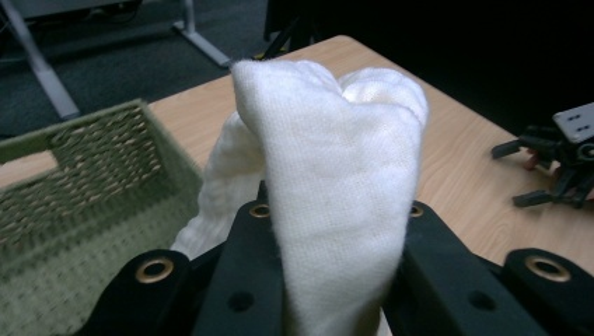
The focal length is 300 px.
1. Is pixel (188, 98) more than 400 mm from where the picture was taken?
yes
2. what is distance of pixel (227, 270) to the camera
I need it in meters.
Approximately 0.060 m.
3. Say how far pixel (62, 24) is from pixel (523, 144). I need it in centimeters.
Roughly 217.3 cm in a straight line.
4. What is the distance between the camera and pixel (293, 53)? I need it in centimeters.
63.5 cm or so.
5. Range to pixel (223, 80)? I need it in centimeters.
About 53.6 cm.
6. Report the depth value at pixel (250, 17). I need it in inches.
That's 83.2 in.
